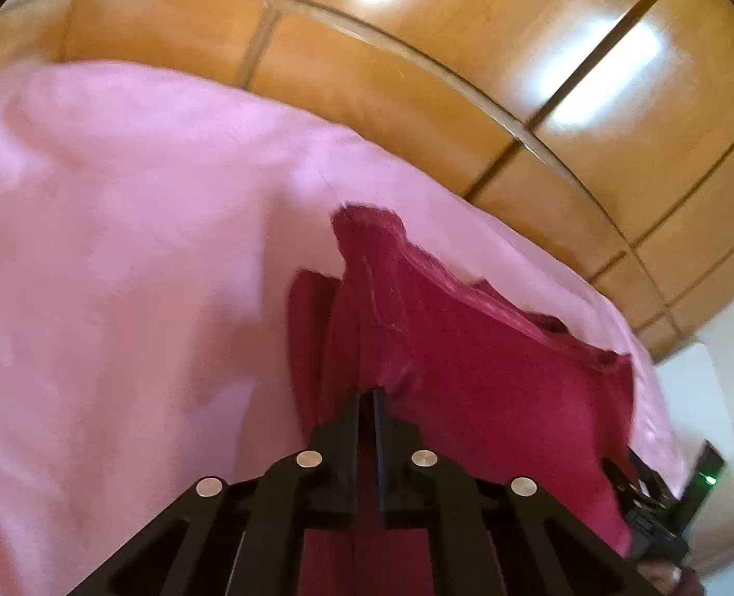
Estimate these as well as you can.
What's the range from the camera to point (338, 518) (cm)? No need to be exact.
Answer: 6 cm.
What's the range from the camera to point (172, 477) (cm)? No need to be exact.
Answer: 8 cm.
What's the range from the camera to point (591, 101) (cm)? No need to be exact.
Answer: 31 cm.
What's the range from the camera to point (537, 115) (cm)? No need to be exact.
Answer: 35 cm.
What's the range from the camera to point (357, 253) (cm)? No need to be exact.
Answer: 14 cm.
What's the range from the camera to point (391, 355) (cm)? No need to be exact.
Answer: 12 cm.
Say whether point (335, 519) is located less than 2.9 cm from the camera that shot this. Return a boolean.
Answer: False
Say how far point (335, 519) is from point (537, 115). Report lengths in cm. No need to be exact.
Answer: 49 cm.
